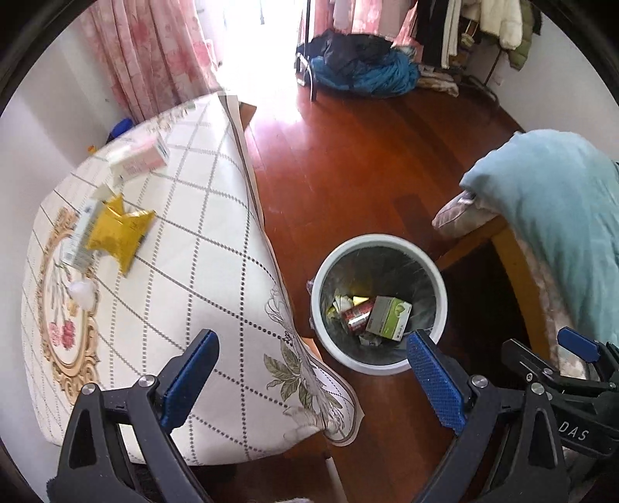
The distance from the camera to the spot at pixel [487, 147] is 92.6 cm.
In this photo, of the spot at pixel [181, 130] and the spot at pixel [351, 456], the more distant one is the spot at pixel [351, 456].
The spot at pixel [186, 197] sits 25.5 cm from the camera.
From the lens, the spot at pixel [229, 166] is about 27.5 cm away.
Measured from the camera, the spot at pixel [365, 265] is 49.1 cm away.
The distance from the camera to the spot at pixel [510, 305] comes out to 63.0 cm.
In the real scene, the spot at pixel [365, 265] and the spot at pixel [351, 456] are separated by 53.1 cm, point to point.
